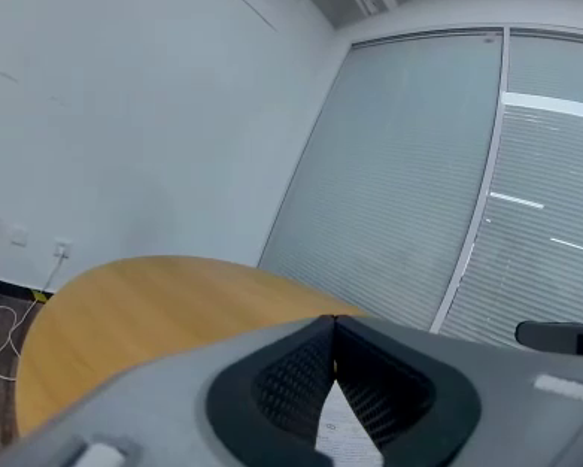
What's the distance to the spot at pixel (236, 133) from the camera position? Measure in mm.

1384

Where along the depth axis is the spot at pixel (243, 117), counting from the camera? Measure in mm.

1379

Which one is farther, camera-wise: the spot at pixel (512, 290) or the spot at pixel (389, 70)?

spot at pixel (389, 70)

